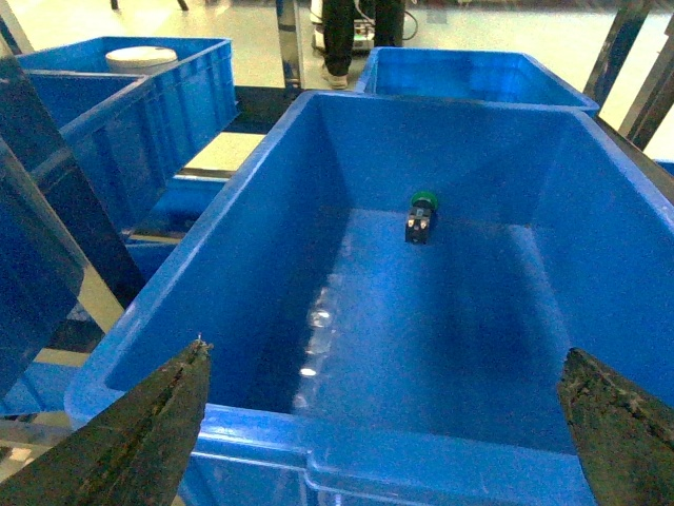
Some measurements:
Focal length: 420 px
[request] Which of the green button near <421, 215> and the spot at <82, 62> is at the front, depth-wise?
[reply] the green button near <421, 215>
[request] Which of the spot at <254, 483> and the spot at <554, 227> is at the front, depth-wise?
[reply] the spot at <254, 483>
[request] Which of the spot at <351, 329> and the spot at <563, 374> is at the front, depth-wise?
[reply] the spot at <563, 374>
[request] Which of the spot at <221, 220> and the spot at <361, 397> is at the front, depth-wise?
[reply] the spot at <221, 220>
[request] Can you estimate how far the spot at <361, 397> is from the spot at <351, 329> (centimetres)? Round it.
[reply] around 9 cm
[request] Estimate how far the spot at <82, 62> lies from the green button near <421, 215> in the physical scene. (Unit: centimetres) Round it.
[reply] around 85 cm
